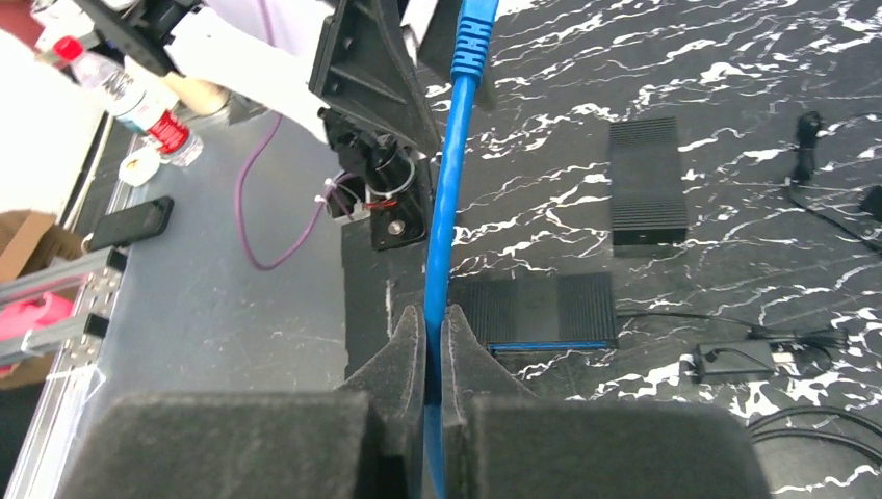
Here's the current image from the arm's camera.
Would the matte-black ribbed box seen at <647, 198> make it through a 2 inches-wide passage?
No

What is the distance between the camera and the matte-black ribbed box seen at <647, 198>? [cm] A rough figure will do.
44 centimetres

